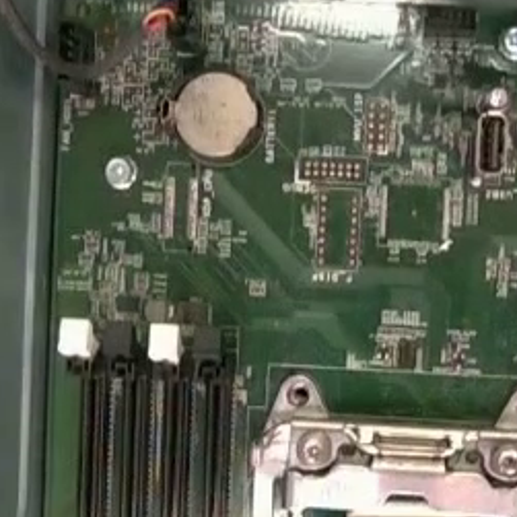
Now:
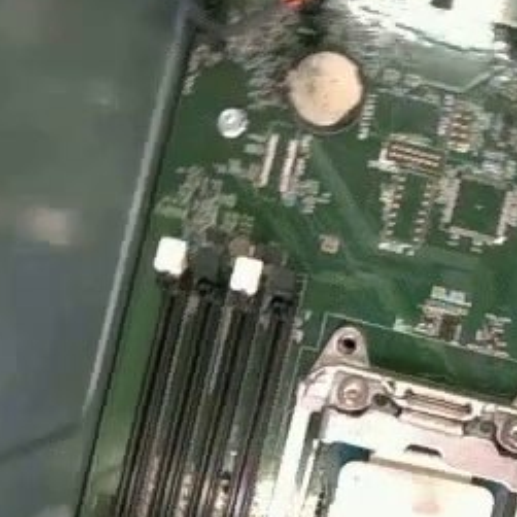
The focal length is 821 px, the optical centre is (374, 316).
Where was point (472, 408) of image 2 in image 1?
[452, 441]
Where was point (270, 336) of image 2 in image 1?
[210, 404]
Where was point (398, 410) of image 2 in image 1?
[369, 459]
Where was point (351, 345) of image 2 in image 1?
[303, 394]
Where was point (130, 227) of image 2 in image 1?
[29, 313]
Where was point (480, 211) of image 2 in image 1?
[418, 216]
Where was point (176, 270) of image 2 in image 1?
[85, 353]
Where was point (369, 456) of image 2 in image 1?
[346, 516]
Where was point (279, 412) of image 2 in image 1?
[237, 487]
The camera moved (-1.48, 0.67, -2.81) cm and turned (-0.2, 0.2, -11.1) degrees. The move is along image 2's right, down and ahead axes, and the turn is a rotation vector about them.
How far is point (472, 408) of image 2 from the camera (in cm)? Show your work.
Same point in image 1: (452, 441)
Lens distortion: small
With the camera's turn undone = (452, 441) rotated by (0.2, -0.2, 11.1) degrees = (424, 450)
Disparity in x = 424 − 472 = -48 px
Pixels from centre = 424 − 374 = 50 px
Depth = (focal length × move right − pixels from centre × move ahead) ÷ disparity = (821 × (-1.48) − 50 × (-2.81)) ÷ (-48) = (-1215.08 − (-140.5)) ÷ (-48) = -1074.58 ÷ (-48) = 22.4 cm
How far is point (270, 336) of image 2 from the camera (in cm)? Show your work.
Same point in image 1: (210, 404)
Lens distortion: small
With the camera's turn undone = (210, 404) rotated by (0.2, -0.2, 11.1) degrees = (193, 368)
Disparity in x = 193 − 270 = -77 px
Pixels from centre = 193 − 374 = -181 px
Depth = (focal length × move right − pixels from centre × move ahead) ÷ disparity = (821 × (-1.48) − (-181) × (-2.81)) ÷ (-77) = (-1215.08 − 508.61) ÷ (-77) = -1723.69 ÷ (-77) = 22.4 cm
